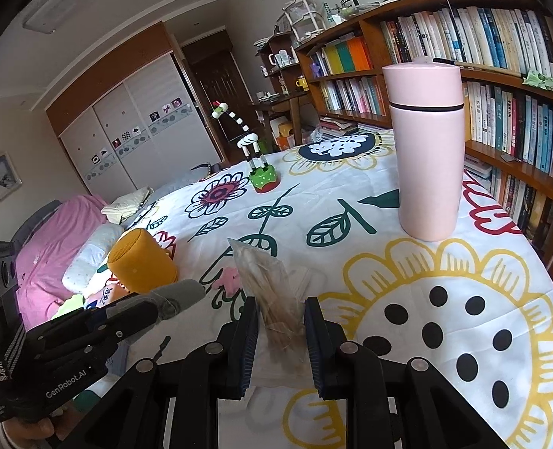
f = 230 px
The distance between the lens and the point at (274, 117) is 2.64 m.
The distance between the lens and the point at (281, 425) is 0.12 m.
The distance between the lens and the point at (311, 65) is 1.33 m.
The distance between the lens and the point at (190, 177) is 2.10 m.
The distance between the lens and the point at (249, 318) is 0.10 m.
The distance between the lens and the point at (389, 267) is 0.19 m.
